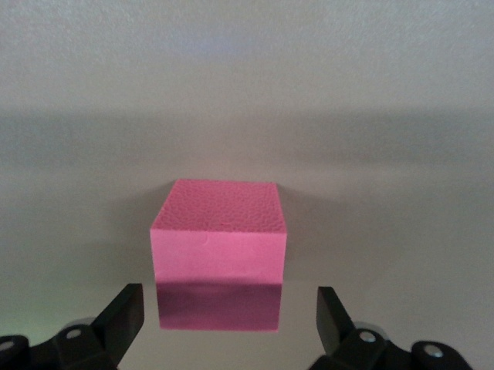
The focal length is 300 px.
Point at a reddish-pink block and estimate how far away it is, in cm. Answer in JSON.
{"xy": [219, 246], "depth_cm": 12.6}
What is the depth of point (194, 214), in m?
0.137
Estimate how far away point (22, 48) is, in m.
0.151
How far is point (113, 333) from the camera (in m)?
0.118
